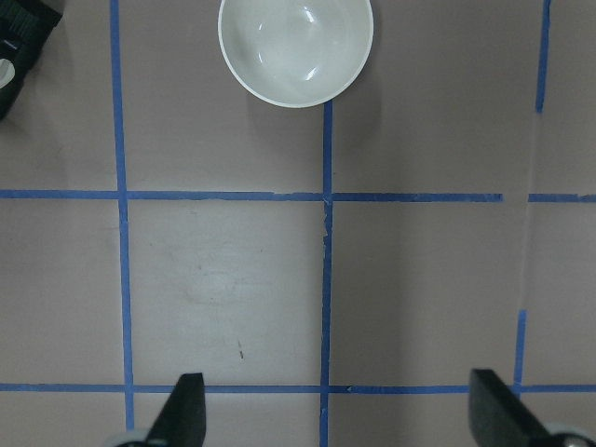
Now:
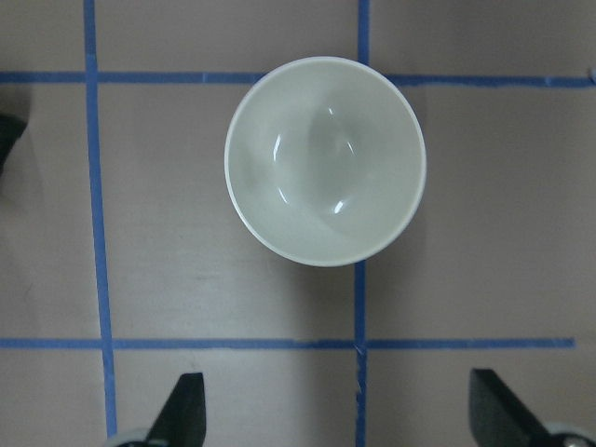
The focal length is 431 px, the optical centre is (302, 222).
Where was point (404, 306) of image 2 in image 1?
[362, 165]
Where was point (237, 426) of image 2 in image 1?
[228, 266]
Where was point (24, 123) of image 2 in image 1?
[60, 15]
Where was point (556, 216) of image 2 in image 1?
[483, 90]
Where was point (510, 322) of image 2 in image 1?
[449, 178]
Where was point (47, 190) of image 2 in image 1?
[78, 67]
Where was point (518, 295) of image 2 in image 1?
[454, 156]
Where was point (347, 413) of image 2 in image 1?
[318, 255]
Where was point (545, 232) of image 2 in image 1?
[474, 103]
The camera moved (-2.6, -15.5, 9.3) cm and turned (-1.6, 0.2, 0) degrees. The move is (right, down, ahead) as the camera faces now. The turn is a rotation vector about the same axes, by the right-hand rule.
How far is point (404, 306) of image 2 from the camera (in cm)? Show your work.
Match in image 1: (362, 165)
Lens distortion: small
With the camera's turn undone = (362, 165) rotated by (1.6, -0.2, 0) degrees = (361, 153)
Disparity in y = 153 - 306 = -153 px
Pixels from centre = 153 - 222 = -69 px
Depth = (focal length · move down - pixels from centre · move ahead) / disparity = (431 · (-15.5) - (-69) · 9.3) / (-153) = (-6680.5 - (-641.7)) / (-153) = -6038.8 / (-153) = 39.5 cm
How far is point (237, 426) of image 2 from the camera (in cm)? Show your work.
Match in image 1: (228, 266)
Lens distortion: small
With the camera's turn undone = (228, 266) rotated by (1.6, -0.2, 0) degrees = (227, 254)
Disparity in y = 254 - 426 = -172 px
Pixels from centre = 254 - 222 = 32 px
Depth = (focal length · move down - pixels from centre · move ahead) / disparity = (431 · (-15.5) - 32 · 9.3) / (-172) = (-6680.5 - 297.6) / (-172) = -6978.1 / (-172) = 40.6 cm
